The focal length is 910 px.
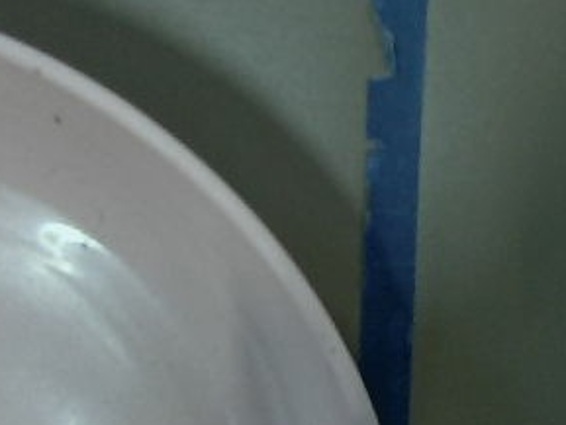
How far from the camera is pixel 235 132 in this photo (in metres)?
0.16

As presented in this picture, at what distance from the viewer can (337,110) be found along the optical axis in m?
0.16

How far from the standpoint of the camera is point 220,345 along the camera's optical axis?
16.6cm

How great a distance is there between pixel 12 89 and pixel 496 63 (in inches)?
3.21

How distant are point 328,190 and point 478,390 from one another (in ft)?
0.16

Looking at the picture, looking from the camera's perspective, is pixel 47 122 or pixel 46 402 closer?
pixel 47 122

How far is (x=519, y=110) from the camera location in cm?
15.8

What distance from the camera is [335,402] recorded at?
0.507 ft

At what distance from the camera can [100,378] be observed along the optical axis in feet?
0.57

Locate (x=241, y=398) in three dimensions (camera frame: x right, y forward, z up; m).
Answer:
(-0.007, 0.169, -0.034)

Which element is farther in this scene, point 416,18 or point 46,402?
point 46,402

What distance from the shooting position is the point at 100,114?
0.486 ft

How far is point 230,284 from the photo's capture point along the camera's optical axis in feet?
0.52

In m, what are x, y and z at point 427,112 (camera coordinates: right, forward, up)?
(0.026, 0.159, 0.018)

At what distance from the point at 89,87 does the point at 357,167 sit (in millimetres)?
49

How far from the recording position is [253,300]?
15.7 centimetres

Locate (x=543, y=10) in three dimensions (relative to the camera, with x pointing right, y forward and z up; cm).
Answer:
(4.5, 15.3, 3.5)

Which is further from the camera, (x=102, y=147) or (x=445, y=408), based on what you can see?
(x=445, y=408)

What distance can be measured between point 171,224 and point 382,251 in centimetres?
3.9

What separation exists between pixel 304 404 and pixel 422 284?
3.1 centimetres

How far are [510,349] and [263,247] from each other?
5.4 centimetres
